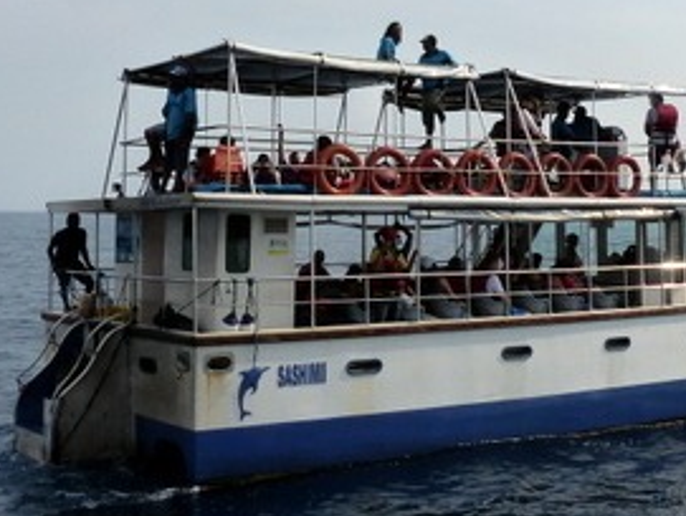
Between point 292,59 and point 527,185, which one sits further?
point 527,185

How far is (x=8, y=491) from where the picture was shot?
17.5 m

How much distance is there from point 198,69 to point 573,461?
8.84m

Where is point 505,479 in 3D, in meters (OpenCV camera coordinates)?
(2.51, 3.38, 17.67)

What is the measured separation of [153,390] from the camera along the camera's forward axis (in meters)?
17.5

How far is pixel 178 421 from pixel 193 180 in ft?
11.3

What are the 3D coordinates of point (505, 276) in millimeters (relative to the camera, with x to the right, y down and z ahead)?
(2829, 331, 19687)

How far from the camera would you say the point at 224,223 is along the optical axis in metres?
17.0

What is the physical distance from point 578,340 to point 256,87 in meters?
7.24

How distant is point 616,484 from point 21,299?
135ft

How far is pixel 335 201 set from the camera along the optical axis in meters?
16.7

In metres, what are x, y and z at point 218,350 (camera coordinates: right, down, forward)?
(-1.70, 1.26, 16.31)

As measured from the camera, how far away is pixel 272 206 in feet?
54.4

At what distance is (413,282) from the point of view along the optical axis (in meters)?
19.1

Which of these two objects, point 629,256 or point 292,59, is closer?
point 292,59

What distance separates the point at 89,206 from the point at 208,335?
143 inches

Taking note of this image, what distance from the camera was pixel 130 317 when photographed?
1800 cm

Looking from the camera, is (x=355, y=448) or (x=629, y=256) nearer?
(x=355, y=448)

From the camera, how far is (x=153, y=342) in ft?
56.5

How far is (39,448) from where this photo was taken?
18663mm

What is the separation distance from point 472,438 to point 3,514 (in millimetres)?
6995
